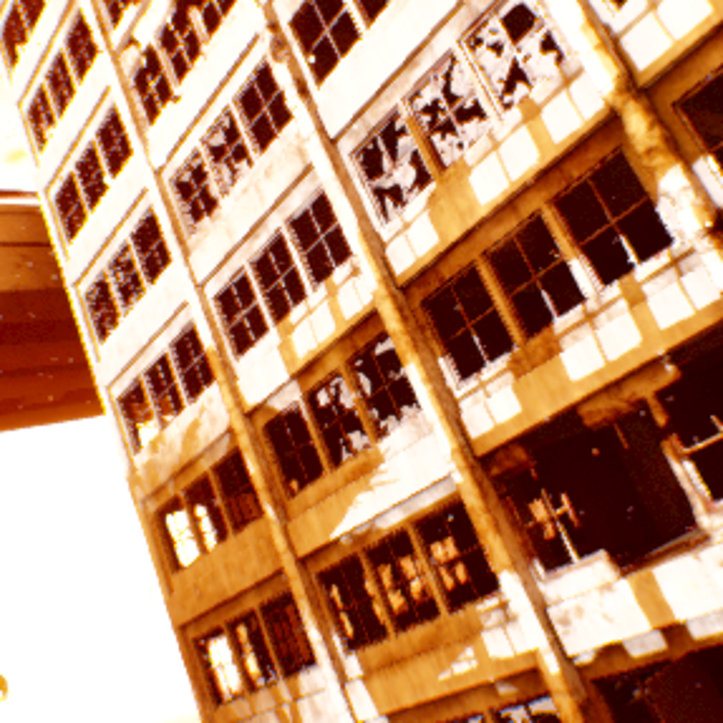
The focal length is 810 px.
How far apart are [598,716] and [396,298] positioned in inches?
265

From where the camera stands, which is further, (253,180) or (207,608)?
(207,608)

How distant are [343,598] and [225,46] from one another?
14310 mm

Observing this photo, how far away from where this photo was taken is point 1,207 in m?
24.6

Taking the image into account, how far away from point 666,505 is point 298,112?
990cm

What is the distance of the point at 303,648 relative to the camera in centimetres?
2996

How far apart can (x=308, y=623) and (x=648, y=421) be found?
767 cm

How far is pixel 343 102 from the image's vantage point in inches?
534

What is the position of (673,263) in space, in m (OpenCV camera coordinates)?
(3.94, -1.26, 9.87)

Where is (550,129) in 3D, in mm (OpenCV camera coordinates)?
(2623, -3220, 10753)

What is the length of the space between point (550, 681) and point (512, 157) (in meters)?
7.42

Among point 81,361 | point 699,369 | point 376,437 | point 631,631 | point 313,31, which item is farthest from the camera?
point 81,361

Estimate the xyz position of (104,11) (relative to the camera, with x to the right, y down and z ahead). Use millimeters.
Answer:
(-6252, -8628, 19383)

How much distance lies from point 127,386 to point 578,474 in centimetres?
1089

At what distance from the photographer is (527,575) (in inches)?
470

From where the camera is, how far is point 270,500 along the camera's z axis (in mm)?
16094

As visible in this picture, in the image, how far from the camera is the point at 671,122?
9656 millimetres

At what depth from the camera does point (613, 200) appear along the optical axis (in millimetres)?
14150

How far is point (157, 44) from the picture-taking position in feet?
58.6

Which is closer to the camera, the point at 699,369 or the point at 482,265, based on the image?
the point at 482,265

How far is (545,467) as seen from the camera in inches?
1040

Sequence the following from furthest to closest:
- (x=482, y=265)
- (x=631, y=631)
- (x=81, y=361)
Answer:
1. (x=81, y=361)
2. (x=482, y=265)
3. (x=631, y=631)

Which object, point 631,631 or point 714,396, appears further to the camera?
point 714,396
